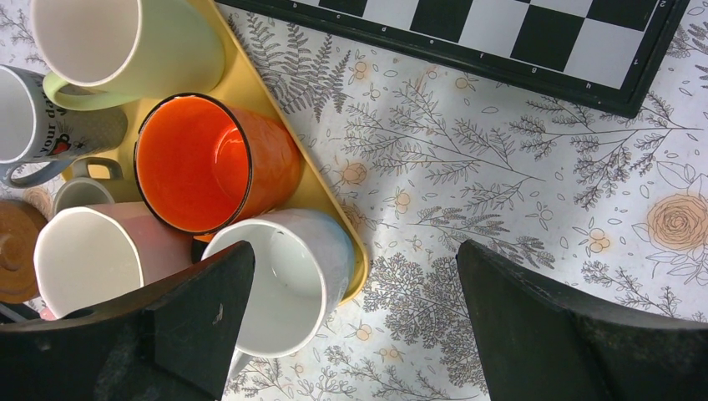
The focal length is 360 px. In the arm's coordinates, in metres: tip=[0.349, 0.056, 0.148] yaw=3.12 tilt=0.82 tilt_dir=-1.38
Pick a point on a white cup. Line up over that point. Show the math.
White cup: at (284, 276)
Spot straight below the gripper: (398, 213)
Error right in the image: about -0.095 m
Error up in the image: about -0.054 m
Image right, in the arm's axes = (cos(yaw), sin(yaw)) = (cos(3.12), sin(3.12)) = (-1.000, 0.022)
Image up, in the arm's axes = (-sin(yaw), cos(yaw)) = (-0.022, -1.000)
Move = error right * image right + error up * image up = -0.095 * (-1.000, 0.022) + (-0.054) * (-0.022, -1.000) = (0.096, 0.052) m
Goal = tip + move = (0.349, 0.056) + (0.096, 0.052) = (0.445, 0.108) m
Length of the move = sqrt(0.096^2 + 0.052^2) = 0.109 m
Lined up before moving (within 0.02 m)? 0.109 >= 0.02, so no
